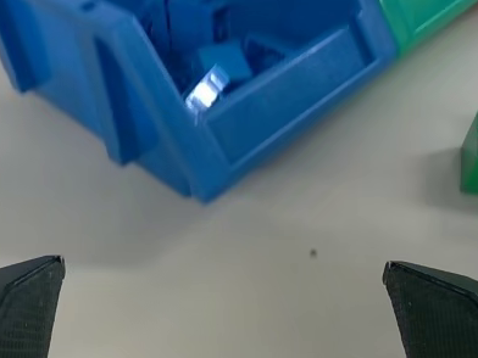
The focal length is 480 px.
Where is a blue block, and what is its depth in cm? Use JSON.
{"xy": [62, 12], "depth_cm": 17.8}
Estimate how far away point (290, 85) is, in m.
0.193
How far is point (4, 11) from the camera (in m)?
0.240
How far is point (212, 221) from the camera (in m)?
0.206
